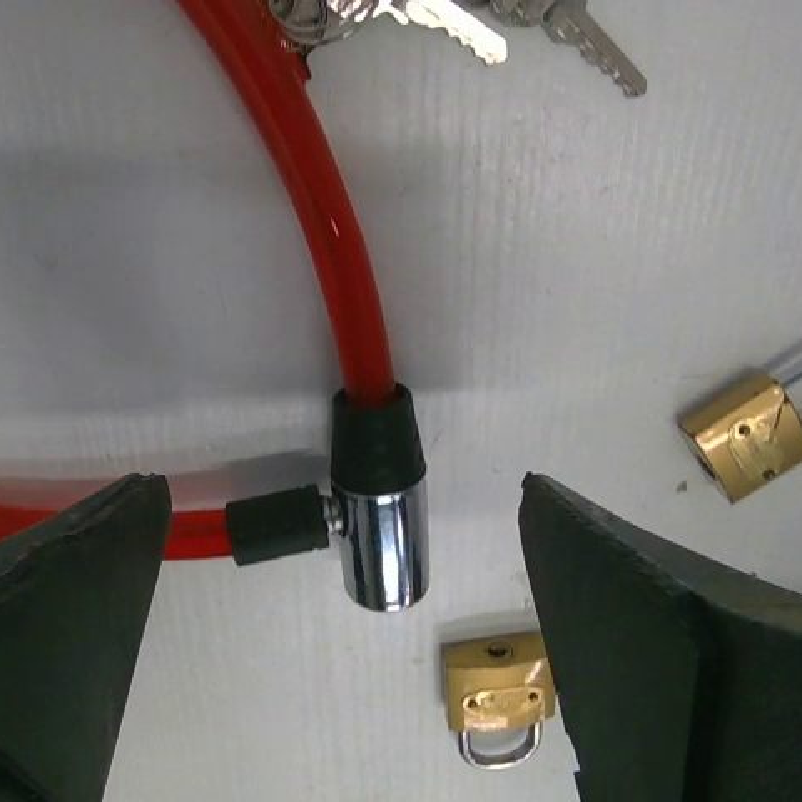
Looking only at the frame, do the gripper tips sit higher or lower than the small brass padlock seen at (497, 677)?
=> higher
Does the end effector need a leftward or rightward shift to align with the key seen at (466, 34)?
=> right
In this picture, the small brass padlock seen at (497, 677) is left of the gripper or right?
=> right
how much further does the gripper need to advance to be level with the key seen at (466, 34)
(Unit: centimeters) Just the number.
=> 6.7
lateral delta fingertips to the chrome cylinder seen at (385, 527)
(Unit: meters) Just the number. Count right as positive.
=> 0.011
